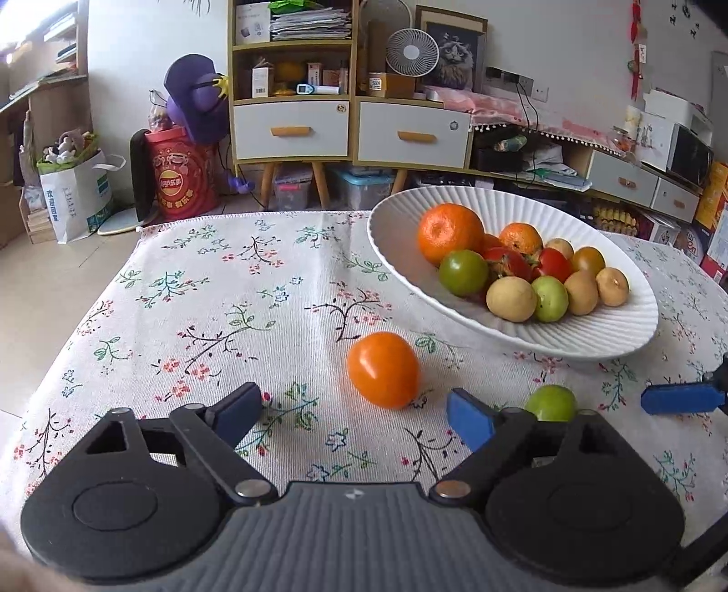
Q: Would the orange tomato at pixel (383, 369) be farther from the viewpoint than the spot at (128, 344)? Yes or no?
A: No
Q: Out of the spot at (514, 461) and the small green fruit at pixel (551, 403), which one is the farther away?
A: The small green fruit at pixel (551, 403)
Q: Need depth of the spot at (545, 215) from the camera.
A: 25.5 centimeters
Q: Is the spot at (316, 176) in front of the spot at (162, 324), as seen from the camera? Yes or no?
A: No
